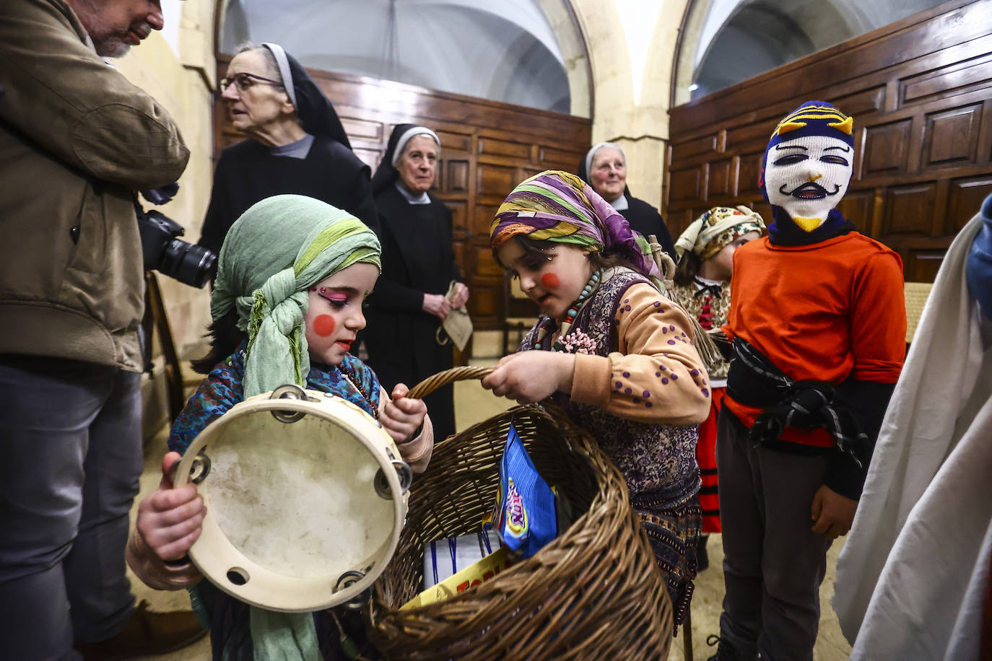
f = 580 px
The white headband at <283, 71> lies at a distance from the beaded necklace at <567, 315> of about 81.9 cm.
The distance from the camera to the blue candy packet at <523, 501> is 77.0 cm.
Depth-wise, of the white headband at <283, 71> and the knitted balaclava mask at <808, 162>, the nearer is the knitted balaclava mask.
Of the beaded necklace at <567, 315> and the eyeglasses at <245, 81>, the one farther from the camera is the eyeglasses.
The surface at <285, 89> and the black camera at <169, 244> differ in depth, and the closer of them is the black camera at <169, 244>.
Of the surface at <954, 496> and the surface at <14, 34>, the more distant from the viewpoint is the surface at <14, 34>.
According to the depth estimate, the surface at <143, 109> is 92.1 cm from the camera.
